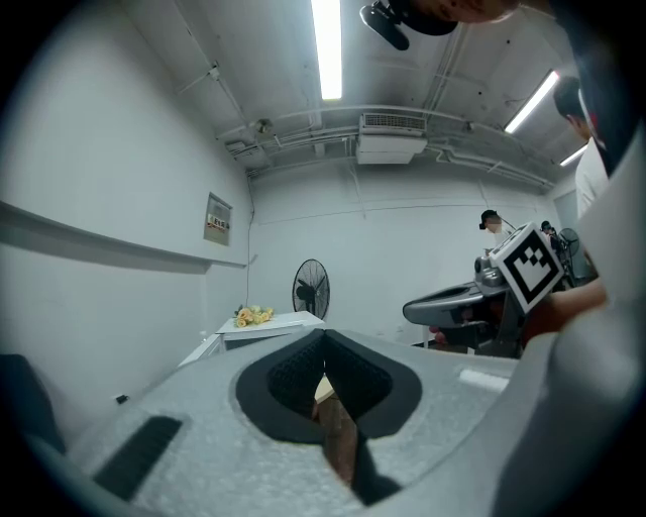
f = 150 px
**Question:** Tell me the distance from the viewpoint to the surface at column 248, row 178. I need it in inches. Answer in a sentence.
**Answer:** In camera coordinates, the surface at column 248, row 178 has a depth of 91.8 inches.

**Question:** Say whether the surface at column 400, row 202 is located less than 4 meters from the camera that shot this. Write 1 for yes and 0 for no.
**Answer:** 1

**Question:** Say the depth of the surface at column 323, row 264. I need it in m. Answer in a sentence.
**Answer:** The surface at column 323, row 264 sits 2.170 meters from the camera.

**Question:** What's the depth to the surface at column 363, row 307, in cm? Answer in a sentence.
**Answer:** In camera coordinates, the surface at column 363, row 307 has a depth of 203.2 centimeters.

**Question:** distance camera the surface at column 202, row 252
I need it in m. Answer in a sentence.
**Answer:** Measured from the camera, the surface at column 202, row 252 is 1.317 meters away.

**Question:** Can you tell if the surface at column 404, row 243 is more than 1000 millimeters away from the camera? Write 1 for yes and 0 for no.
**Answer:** 1

